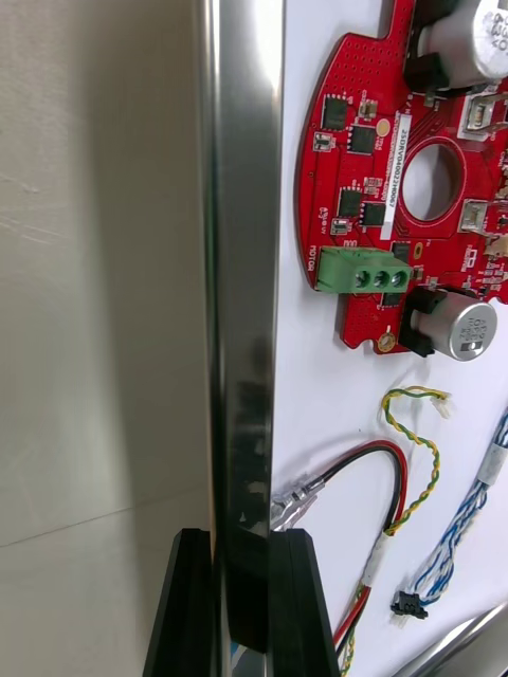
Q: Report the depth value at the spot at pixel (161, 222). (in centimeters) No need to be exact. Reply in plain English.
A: Seen from the camera, the spot at pixel (161, 222) lies at a depth of 11cm.
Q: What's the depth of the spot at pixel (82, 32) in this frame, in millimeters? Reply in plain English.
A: The spot at pixel (82, 32) sits 87mm from the camera.
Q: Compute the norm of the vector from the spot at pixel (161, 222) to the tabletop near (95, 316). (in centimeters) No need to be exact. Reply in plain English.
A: The Euclidean distance from the spot at pixel (161, 222) to the tabletop near (95, 316) measures 3cm.
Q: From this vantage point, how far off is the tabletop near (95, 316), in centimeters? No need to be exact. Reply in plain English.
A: The tabletop near (95, 316) appears at a camera distance of 11cm.
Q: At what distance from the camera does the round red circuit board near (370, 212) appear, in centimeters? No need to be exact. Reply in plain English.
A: The round red circuit board near (370, 212) sits 13cm from the camera.
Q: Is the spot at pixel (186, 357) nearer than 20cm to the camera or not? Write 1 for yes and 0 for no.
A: 1
